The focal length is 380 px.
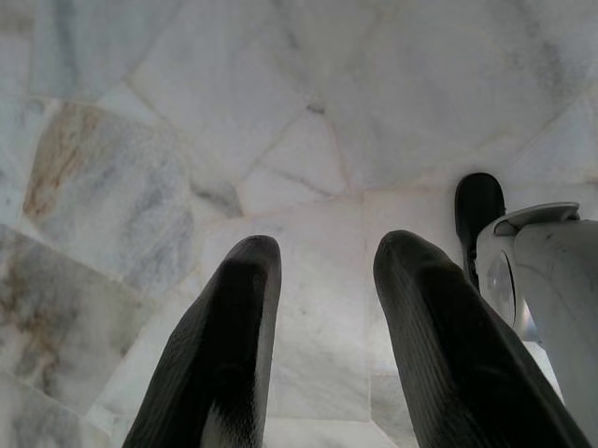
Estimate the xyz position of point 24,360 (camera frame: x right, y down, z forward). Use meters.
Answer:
(-0.594, 0.295, 0.803)

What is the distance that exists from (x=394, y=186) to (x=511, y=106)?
0.210 meters

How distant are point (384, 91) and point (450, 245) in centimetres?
26.9

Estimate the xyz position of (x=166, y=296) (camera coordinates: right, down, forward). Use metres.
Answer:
(-0.258, 0.140, 0.717)

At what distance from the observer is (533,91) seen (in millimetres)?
568

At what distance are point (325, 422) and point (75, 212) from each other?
0.628 metres

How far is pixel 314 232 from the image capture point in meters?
0.651

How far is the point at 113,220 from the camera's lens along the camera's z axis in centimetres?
73.0

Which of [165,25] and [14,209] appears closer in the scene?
[165,25]

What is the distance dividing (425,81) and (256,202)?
338 millimetres

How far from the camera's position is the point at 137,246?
722 millimetres

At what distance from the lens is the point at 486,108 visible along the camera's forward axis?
22.88 inches

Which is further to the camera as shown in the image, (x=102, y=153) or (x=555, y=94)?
(x=102, y=153)

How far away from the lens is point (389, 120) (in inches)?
24.01

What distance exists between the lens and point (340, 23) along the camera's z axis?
60.5cm

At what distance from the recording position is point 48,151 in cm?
75.0

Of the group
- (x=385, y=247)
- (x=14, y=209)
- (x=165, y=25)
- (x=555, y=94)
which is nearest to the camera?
(x=385, y=247)

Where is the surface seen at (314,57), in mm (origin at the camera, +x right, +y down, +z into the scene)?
(19, -272, 621)

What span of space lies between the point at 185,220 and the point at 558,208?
58.0 cm

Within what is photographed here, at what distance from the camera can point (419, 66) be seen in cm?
59.2

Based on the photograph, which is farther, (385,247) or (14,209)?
(14,209)

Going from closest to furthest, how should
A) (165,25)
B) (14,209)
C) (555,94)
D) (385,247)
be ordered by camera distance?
(385,247)
(555,94)
(165,25)
(14,209)

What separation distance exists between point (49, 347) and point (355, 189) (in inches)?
27.96
